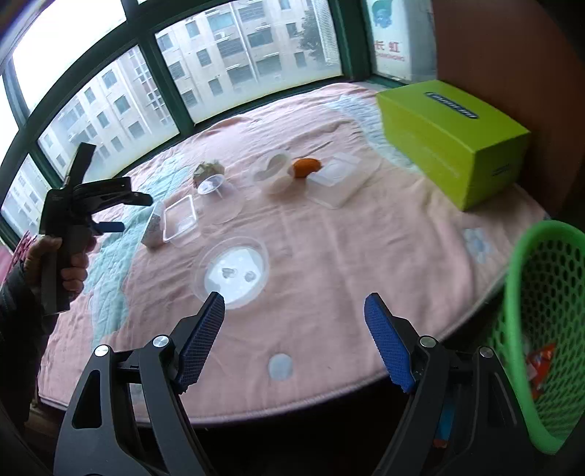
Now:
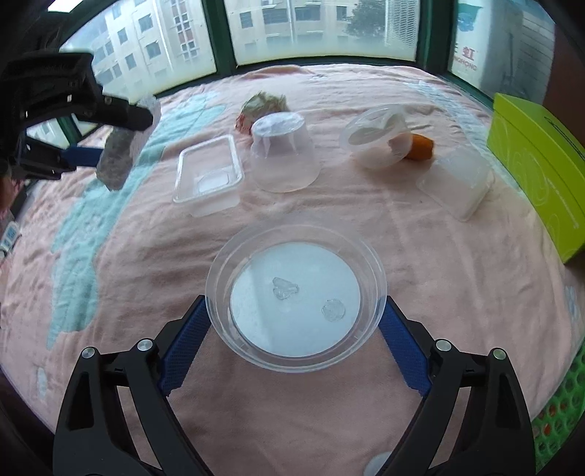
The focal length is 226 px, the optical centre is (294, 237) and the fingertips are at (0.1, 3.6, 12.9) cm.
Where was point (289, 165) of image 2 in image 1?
[225, 205]
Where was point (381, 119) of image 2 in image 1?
[265, 163]
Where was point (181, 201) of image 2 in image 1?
[168, 239]
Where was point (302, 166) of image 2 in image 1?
[233, 204]
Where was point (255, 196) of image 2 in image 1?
[209, 228]
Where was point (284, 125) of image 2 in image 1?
[213, 185]
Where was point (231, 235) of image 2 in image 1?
[198, 252]
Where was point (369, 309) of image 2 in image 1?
[262, 272]
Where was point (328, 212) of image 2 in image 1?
[246, 227]
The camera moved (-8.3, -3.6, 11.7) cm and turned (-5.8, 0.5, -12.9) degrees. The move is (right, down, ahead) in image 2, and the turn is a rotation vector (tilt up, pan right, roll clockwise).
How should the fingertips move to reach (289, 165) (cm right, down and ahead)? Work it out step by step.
Match in image 1: (225, 205)
Lens distortion: too large to triangulate
Depth ≈ 17.6 cm
Right of the camera ≈ -0.4 cm
Down from the camera ≈ -5.8 cm
Offset = (right, down, depth) − fingertips = (-0.4, -5.8, 17.6) − (0.1, 3.6, 12.9) = (-0.5, -9.4, 4.7) cm
Between the fingers? no
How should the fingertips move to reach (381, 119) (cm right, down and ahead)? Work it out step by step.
Match in image 1: (265, 163)
Lens distortion: too large to triangulate
Depth ≈ 14.9 cm
Right of the camera ≈ 6.8 cm
Down from the camera ≈ -9.1 cm
Offset = (right, down, depth) − fingertips = (6.8, -9.1, 14.9) − (0.1, 3.6, 12.9) = (6.7, -12.7, 2.0) cm
Between the fingers? no
